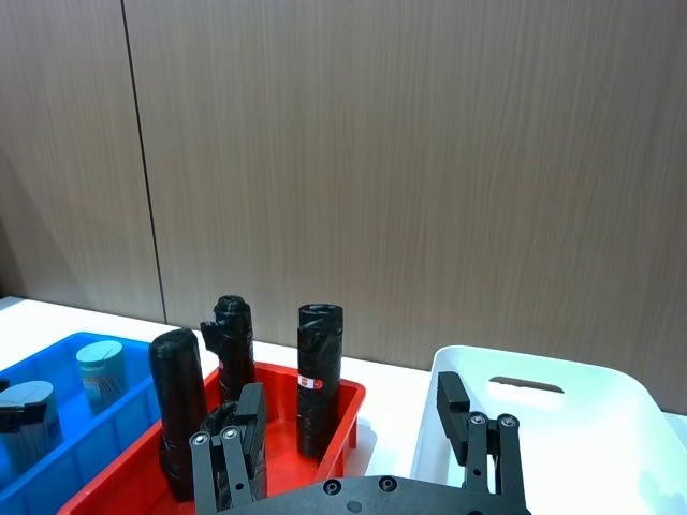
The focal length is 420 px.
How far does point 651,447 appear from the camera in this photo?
0.36 meters

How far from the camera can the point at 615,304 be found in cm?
51.6

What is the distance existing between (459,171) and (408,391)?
0.30 meters

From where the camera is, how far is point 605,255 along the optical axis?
50.3cm

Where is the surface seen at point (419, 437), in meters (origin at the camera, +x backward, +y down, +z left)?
(-0.329, 0.140, -0.061)

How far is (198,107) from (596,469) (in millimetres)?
658

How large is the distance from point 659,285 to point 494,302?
0.19m

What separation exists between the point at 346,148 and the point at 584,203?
0.30 metres

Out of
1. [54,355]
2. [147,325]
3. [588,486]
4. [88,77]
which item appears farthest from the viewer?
[147,325]

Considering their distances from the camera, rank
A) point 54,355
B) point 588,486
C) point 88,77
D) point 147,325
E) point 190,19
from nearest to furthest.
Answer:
point 588,486
point 54,355
point 190,19
point 88,77
point 147,325

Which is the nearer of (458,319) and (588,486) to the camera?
(588,486)

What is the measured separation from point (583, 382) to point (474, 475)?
378 millimetres

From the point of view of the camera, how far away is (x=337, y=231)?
0.60 m

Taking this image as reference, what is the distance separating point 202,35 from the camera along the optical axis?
22.48 inches

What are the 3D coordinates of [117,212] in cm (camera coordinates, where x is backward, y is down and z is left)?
(-69.8, -7.5, 37.2)

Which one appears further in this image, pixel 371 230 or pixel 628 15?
pixel 371 230

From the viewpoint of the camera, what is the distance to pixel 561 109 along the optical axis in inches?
18.60

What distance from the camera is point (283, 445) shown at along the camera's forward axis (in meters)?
0.47

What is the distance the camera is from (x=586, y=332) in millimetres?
536

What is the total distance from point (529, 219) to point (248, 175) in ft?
1.26

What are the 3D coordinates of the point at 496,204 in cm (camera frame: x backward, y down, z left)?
(-52.4, -6.7, -19.2)

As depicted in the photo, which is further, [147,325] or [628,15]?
[147,325]

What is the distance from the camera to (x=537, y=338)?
559 mm
